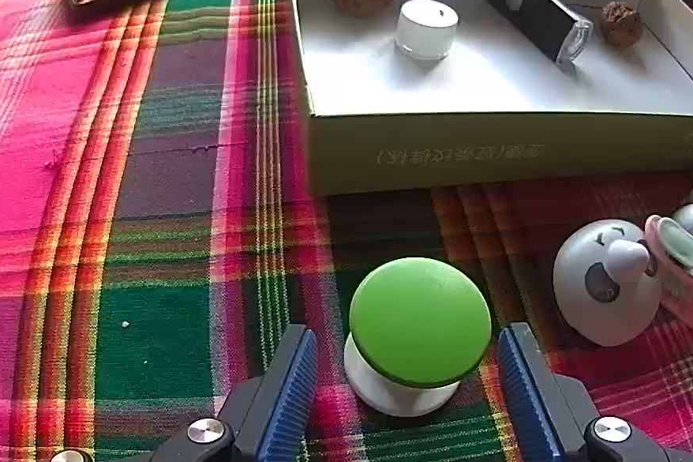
Prompt: If the robot kept only the left half of the image, would the part of the green-sided box at 675,101 still be visible?
Response: no

Prompt: Would the green-sided box at 675,101 be cut away before the middle if you cropped the photo bit by bit from its right side?
Response: yes

